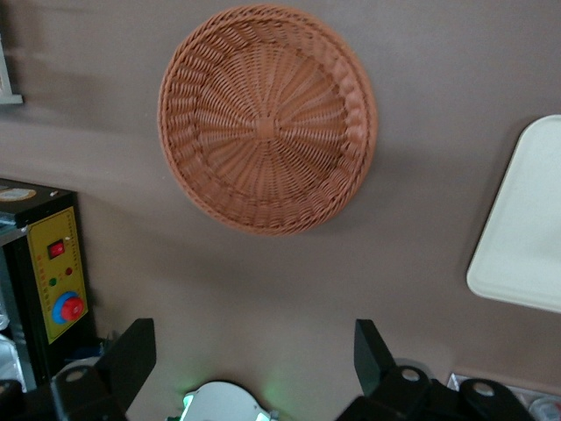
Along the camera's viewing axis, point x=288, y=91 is 46.0 cm out.
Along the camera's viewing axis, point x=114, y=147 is 55.6 cm out.
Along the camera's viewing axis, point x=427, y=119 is 44.7 cm out.
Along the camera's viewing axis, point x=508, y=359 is 54.9 cm out.
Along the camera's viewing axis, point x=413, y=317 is 55.7 cm out.
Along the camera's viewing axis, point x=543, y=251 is 47.6 cm out.
